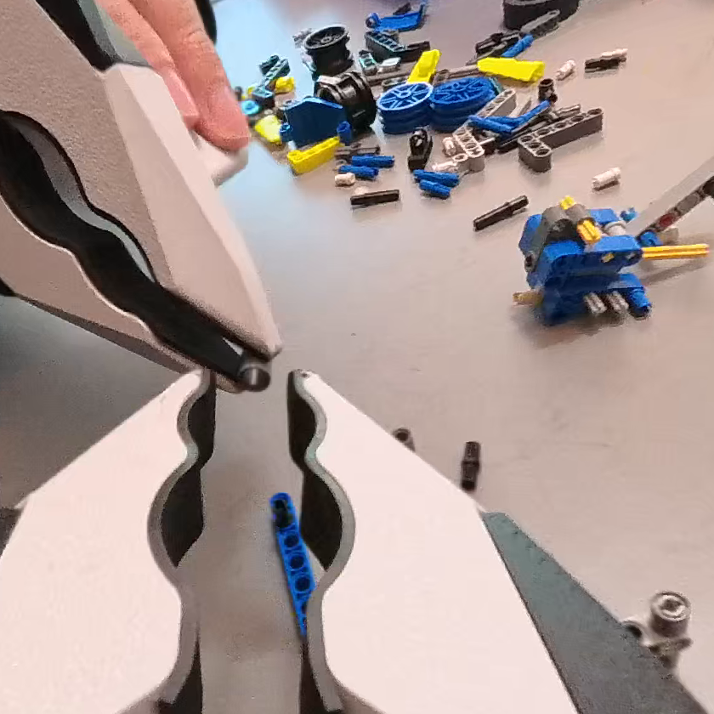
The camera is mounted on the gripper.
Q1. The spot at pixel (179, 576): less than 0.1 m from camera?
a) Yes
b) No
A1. b) No

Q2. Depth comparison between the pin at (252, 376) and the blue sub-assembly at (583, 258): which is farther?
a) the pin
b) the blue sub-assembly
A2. b) the blue sub-assembly

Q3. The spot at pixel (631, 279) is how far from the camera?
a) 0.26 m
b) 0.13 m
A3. a) 0.26 m

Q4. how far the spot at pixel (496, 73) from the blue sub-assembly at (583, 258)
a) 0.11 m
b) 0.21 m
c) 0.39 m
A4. b) 0.21 m

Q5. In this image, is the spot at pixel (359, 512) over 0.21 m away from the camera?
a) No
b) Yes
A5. a) No

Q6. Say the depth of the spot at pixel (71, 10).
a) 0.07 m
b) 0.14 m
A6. b) 0.14 m

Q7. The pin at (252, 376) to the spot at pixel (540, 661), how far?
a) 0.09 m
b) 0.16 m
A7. a) 0.09 m

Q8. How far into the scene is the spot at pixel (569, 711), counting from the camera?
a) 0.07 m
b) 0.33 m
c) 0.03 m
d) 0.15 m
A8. a) 0.07 m

